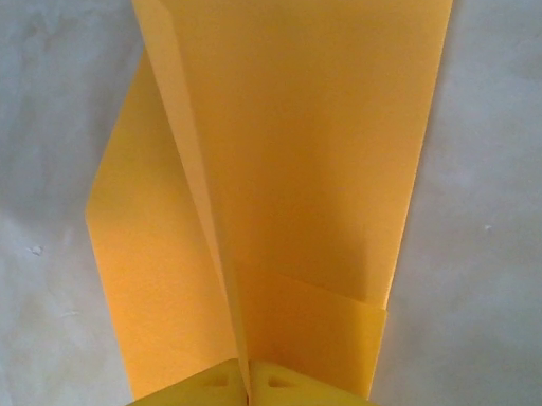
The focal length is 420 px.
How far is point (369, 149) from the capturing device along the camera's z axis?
9.4 cm

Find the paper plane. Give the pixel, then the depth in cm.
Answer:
(308, 158), 10.0 cm

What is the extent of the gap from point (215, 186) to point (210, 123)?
1.9 cm

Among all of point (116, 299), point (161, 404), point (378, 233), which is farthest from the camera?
point (116, 299)

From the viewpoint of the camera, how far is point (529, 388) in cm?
7.3

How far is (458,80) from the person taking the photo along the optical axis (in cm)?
9.2

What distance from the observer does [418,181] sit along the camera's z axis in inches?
3.55

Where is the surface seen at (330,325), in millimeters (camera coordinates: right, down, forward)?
(13, 26, 89)

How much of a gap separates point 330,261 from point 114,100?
101mm

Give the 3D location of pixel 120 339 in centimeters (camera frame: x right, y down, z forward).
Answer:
(-4.4, 4.0, 11.6)

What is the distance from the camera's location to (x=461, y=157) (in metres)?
0.088

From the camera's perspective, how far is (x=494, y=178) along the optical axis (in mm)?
84

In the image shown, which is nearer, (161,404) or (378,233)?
(161,404)

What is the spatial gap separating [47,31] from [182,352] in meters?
0.161

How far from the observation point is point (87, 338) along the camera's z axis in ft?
0.413

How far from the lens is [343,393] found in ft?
0.240

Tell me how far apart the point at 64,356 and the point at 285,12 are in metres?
0.124

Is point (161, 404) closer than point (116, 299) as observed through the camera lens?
Yes
